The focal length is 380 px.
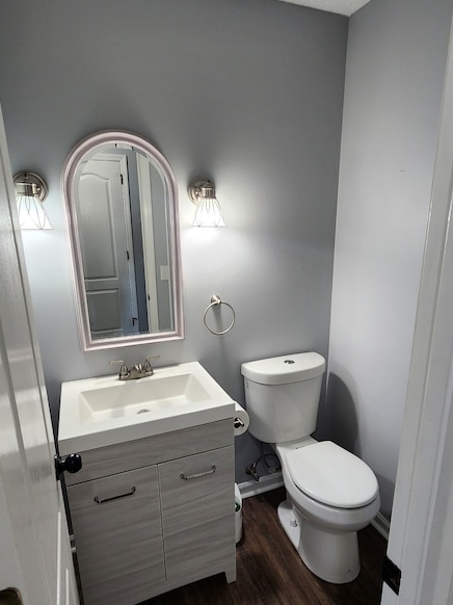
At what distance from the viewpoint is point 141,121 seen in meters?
1.56

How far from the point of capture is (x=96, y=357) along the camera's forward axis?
64.4 inches

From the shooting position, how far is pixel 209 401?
4.56 feet

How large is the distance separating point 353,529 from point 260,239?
131 cm

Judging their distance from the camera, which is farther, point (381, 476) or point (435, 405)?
point (381, 476)

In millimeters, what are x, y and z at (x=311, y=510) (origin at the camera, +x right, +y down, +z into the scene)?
(341, 840, 1450)

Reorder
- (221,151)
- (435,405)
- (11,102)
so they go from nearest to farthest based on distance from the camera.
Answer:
1. (435,405)
2. (11,102)
3. (221,151)

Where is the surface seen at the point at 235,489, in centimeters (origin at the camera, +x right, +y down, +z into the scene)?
(4, 78, 152)

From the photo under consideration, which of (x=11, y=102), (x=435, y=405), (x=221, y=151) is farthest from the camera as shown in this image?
(x=221, y=151)

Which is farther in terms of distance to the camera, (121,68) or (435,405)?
(121,68)

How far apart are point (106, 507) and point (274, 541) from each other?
0.93m

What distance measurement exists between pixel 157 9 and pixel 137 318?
47.2 inches

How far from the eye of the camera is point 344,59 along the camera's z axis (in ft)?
5.99

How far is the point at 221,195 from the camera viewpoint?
1717 millimetres

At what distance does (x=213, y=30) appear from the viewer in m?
1.59

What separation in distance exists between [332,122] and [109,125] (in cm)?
105

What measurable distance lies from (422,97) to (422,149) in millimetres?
192

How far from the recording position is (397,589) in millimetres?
646

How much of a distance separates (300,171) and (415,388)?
1.48 meters

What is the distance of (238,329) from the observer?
1865mm

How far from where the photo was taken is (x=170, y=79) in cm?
156

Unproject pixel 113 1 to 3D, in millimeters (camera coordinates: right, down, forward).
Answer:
(-406, -1086, 1448)

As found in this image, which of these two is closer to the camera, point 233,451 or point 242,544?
point 233,451
